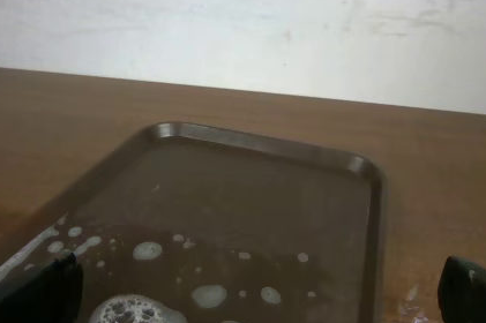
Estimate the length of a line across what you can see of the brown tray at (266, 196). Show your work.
Real size: about 32.2 cm
Opposite edges: (26, 225), (381, 243)
Size in the image = sqrt((381 - 26)^2 + (243 - 225)^2) = 355 px
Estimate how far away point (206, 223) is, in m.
0.352
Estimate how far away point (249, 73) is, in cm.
62.7
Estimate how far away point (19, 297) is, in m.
0.072
